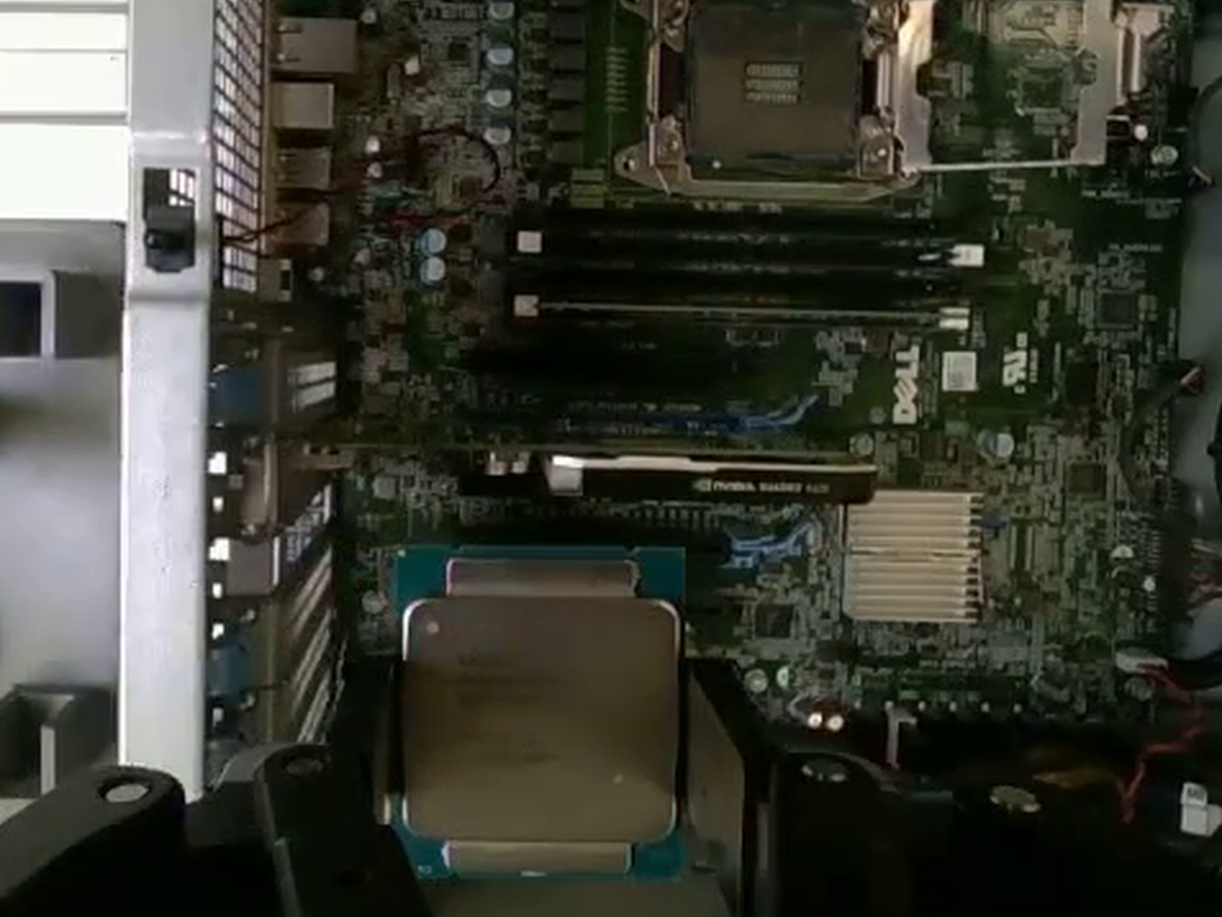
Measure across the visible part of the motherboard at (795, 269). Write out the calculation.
True size ≈ 30.0 cm
Endpoints: (296, 261), (1176, 276)
Size in the image = √((1176 − 296)² + (276 − 261)²) = 880 px
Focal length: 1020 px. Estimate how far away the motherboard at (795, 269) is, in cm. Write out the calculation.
Distance from the camera = focal length × true size / size in the image = 1020 × 30.0 / 880 = 34.8 cm
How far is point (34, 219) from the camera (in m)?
0.363
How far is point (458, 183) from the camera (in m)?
0.342
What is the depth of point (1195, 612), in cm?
34.7
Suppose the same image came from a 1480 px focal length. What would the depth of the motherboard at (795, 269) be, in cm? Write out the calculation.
Distance from the camera = focal length × true size / size in the image = 1480 × 30.0 / 880 = 50.5 cm
